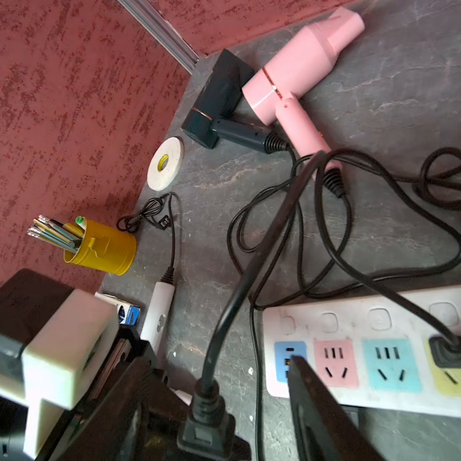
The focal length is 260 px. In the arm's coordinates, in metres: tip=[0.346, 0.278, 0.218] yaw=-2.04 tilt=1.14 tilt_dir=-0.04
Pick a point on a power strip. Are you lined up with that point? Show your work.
Power strip: pixel (366, 329)
Going straight down, the gripper lands at: (366, 378)
Error right in the picture ≈ 0.008 m
Error up in the picture ≈ 0.034 m
Picture right, in the arm's axes = (cos(yaw), sin(yaw)) = (cos(-2.04), sin(-2.04)) = (-0.452, -0.892)
Picture up, in the arm's axes = (-sin(yaw), cos(yaw)) = (0.892, -0.452)
Move = error right × picture right + error up × picture up = 0.008 × (-0.452, -0.892) + 0.034 × (0.892, -0.452) = (0.027, -0.023) m
Goal = tip + move = (0.346, 0.278) + (0.027, -0.023) = (0.373, 0.255) m
Length of the move = √(0.027² + (-0.023)²) = 0.035 m
Lined up (within 0.02 m)? 0.035 ≥ 0.02, so no
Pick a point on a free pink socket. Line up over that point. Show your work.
Free pink socket: pixel (335, 354)
Going straight down, the gripper lands at: (366, 378)
Error right in the picture ≈ -0.021 m
Error up in the picture ≈ 0.017 m
Picture right, in the arm's axes = (cos(yaw), sin(yaw)) = (cos(-2.04), sin(-2.04)) = (-0.452, -0.892)
Picture up, in the arm's axes = (-sin(yaw), cos(yaw)) = (0.892, -0.452)
Move = error right × picture right + error up × picture up = -0.021 × (-0.452, -0.892) + 0.017 × (0.892, -0.452) = (0.025, 0.011) m
Goal = tip + move = (0.346, 0.278) + (0.025, 0.011) = (0.371, 0.289) m
Length of the move = √(0.025² + 0.011²) = 0.027 m
Lined up to begin with (within 0.02 m)? 0.027 ≥ 0.02, so no
